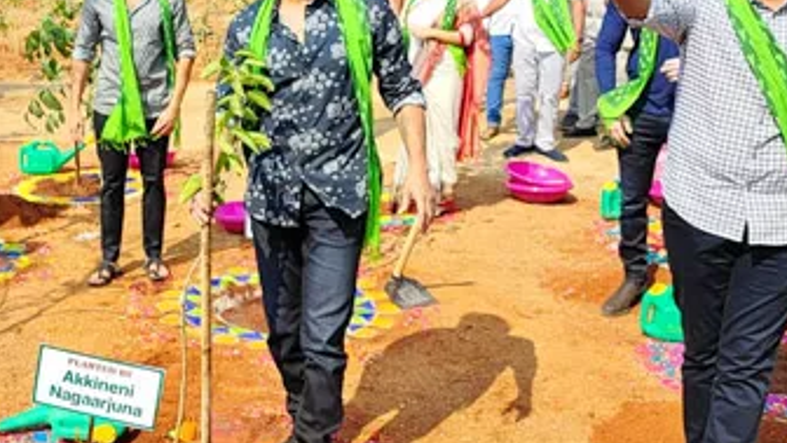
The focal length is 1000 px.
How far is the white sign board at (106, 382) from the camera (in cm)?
248.2
